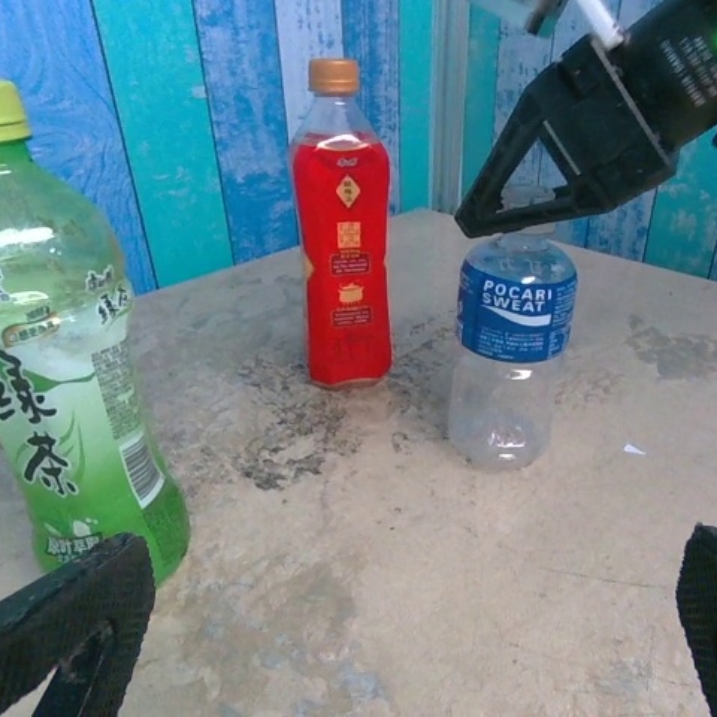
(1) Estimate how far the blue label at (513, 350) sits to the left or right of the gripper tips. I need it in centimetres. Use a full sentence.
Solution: Laterally, the blue label at (513, 350) lies away from the gripper tips by 5.3 cm to the right.
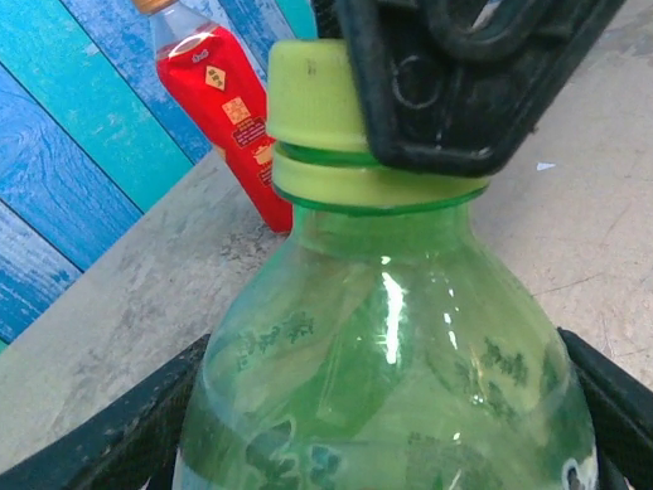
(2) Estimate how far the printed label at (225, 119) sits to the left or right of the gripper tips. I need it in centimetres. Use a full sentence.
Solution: Laterally, the printed label at (225, 119) lies away from the gripper tips by 12.1 cm to the left.
